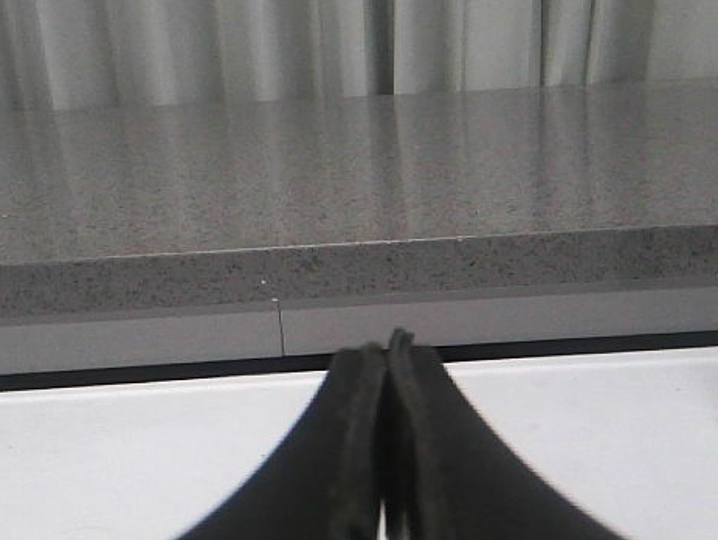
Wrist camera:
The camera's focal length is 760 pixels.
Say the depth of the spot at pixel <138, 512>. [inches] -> 16.8 inches.
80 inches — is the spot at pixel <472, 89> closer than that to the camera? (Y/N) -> Y.
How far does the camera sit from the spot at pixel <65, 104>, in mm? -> Close to 1111 millimeters.
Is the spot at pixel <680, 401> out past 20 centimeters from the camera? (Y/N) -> Y.
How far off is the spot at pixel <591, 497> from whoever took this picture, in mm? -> Depth: 412 millimeters.
